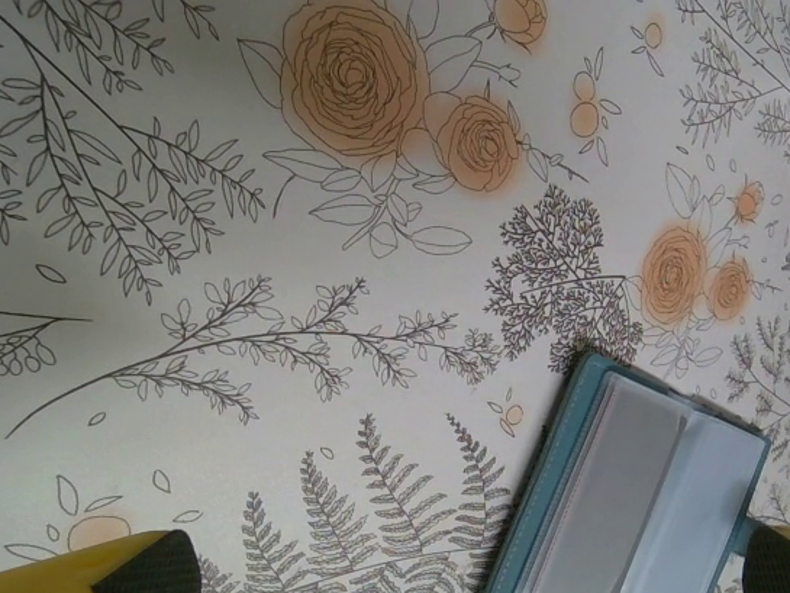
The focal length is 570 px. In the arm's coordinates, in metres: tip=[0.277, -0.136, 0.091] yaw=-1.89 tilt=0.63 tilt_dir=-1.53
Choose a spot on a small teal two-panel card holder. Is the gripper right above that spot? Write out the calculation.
Small teal two-panel card holder: at (632, 513)
Going straight down, the gripper lands at: (309, 418)
Error right in the image ~ 0.128 m
Error up in the image ~ -0.068 m
Image right, in the arm's axes = (cos(yaw), sin(yaw)) = (cos(-1.89), sin(-1.89)) = (-0.314, -0.949)
Image up, in the arm's axes = (-sin(yaw), cos(yaw)) = (0.949, -0.314)
Move = error right * image right + error up * image up = 0.128 * (-0.314, -0.949) + (-0.068) * (0.949, -0.314) = (-0.105, -0.100) m
New position = tip + move = (0.277, -0.136) + (-0.105, -0.100) = (0.172, -0.236) m
Distance to move = sqrt((-0.105)**2 + (-0.100)**2) = 0.145 m
Lined up (within 0.02 m)? 0.145 >= 0.02, so no
